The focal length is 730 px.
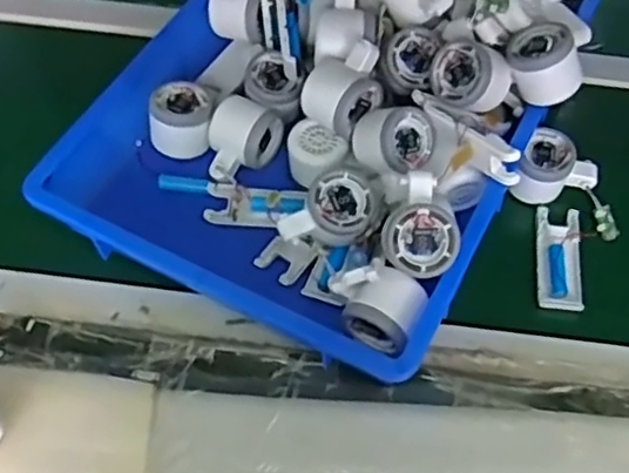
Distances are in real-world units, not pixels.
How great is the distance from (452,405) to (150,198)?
33.2cm

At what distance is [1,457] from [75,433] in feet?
0.18

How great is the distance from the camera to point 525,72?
0.64 m

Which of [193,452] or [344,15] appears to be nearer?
[193,452]

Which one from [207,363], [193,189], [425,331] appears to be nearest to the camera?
[425,331]

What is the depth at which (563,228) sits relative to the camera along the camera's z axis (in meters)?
0.67

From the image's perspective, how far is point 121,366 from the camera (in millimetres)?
627

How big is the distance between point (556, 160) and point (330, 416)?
0.31m

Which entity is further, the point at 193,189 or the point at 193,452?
the point at 193,189

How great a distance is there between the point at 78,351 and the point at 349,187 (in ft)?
0.88

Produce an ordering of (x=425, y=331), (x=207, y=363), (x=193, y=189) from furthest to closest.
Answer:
(x=193, y=189) > (x=207, y=363) > (x=425, y=331)

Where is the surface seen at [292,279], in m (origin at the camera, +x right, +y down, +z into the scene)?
(-0.019, 0.038, 0.644)

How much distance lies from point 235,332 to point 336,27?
0.950 ft

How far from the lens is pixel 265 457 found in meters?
0.58

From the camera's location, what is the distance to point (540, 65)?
0.63 meters

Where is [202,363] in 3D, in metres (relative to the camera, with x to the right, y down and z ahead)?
(-0.093, 0.106, 0.622)

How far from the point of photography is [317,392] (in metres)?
0.61

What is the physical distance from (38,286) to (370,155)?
0.31 metres

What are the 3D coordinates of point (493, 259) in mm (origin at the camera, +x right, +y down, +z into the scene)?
(190, 25, 763)

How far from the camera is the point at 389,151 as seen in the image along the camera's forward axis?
615mm

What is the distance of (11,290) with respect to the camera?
0.66 metres

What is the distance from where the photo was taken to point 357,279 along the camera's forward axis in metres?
0.58
